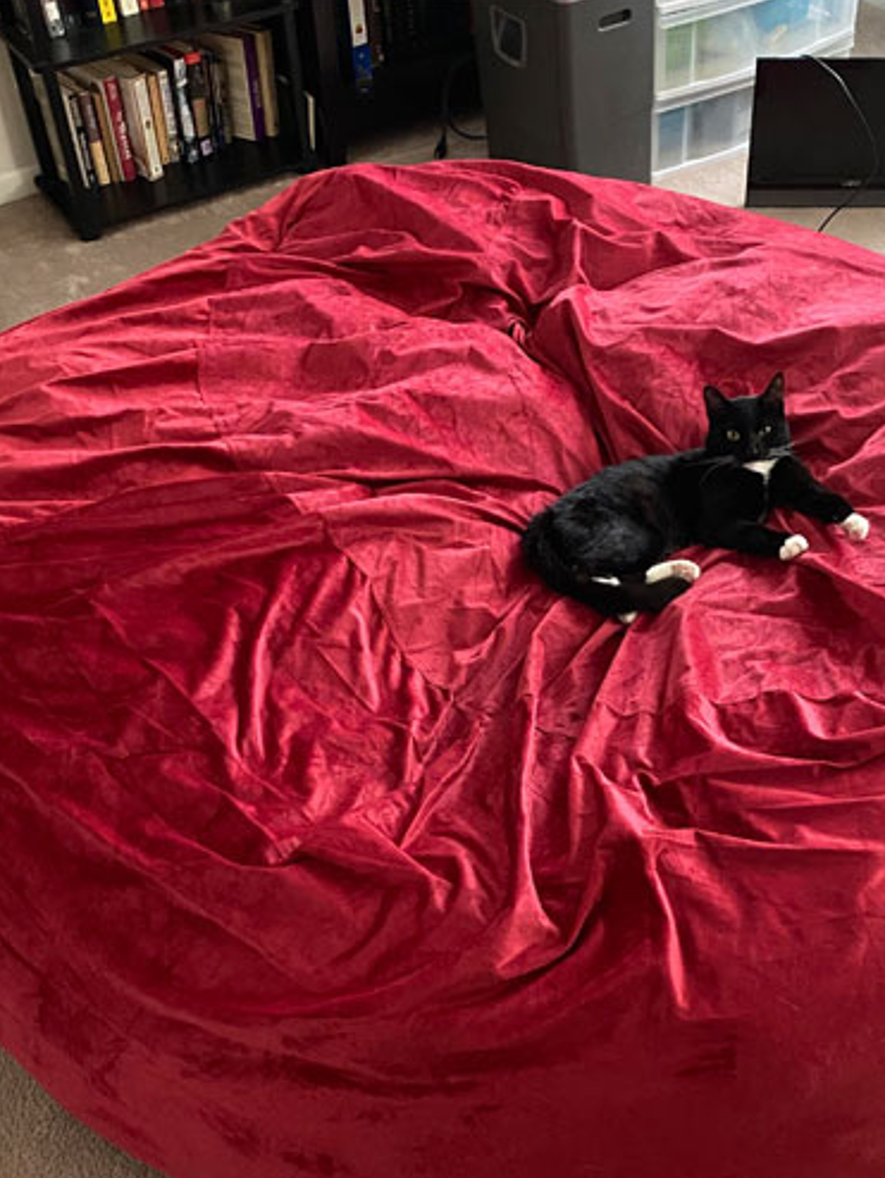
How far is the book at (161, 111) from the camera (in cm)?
273.0
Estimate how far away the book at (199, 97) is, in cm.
279.7
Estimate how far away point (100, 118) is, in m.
2.701
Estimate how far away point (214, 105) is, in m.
2.867
